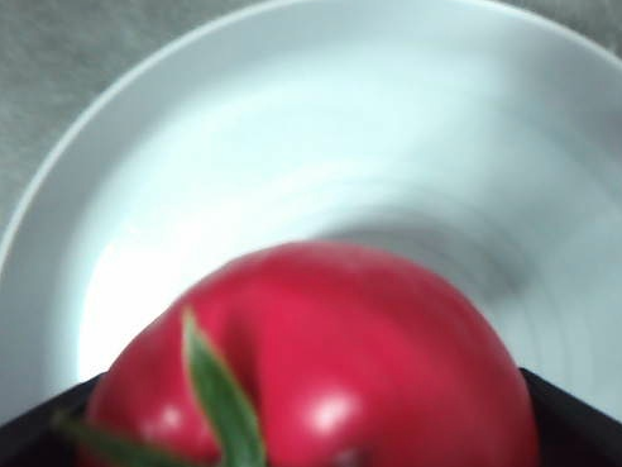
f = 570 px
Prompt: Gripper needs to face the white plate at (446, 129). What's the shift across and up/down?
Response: Right 3.2 cm and up 4.9 cm

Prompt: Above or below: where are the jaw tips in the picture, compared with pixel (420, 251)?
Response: Below

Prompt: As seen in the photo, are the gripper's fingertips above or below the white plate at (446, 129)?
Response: Below

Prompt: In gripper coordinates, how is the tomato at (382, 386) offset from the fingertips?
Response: Right 0.8 cm, up 3.1 cm and back 4.4 cm

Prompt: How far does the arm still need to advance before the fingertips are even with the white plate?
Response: 3.9 cm

